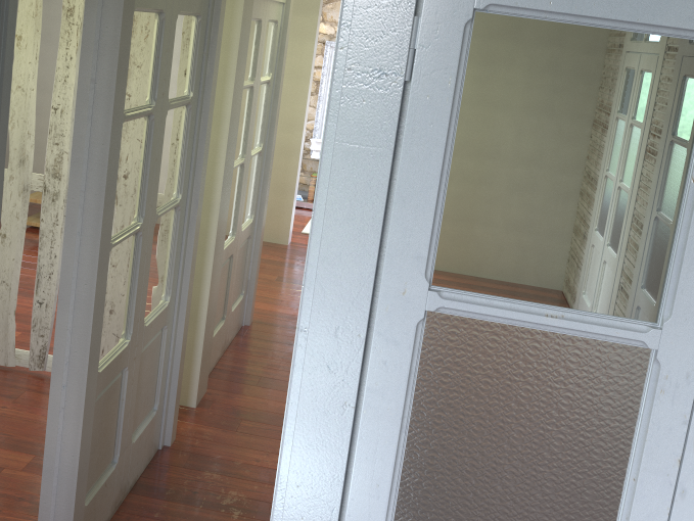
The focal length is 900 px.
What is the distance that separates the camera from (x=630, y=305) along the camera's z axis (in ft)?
4.78

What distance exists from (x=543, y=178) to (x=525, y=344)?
27 centimetres

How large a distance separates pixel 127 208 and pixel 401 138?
327 centimetres

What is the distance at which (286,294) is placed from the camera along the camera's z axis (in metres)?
6.71

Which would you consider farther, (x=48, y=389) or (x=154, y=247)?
(x=154, y=247)

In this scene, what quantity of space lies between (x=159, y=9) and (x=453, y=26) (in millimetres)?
1956

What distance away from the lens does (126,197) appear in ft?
14.7

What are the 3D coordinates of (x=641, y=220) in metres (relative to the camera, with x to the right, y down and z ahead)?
(0.46, -0.06, 1.42)

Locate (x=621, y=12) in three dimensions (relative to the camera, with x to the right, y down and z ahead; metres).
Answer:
(0.41, -0.37, 1.33)

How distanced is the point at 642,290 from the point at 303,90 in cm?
654

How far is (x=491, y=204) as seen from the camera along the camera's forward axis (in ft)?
4.72

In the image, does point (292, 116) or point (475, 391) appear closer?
point (475, 391)

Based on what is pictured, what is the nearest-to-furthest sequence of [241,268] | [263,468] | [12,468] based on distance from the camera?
[12,468], [263,468], [241,268]

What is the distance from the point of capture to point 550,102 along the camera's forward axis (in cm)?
139

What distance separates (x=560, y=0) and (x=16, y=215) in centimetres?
379

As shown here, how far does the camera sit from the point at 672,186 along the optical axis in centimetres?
140

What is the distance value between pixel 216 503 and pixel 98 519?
56 centimetres

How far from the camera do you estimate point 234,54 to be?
4211mm

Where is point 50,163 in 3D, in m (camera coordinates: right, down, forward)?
(-1.49, -0.48, 4.47)

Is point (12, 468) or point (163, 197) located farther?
point (163, 197)

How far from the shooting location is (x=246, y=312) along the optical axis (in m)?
5.93

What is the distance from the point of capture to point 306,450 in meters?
1.54

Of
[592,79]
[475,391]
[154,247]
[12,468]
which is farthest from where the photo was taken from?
[154,247]
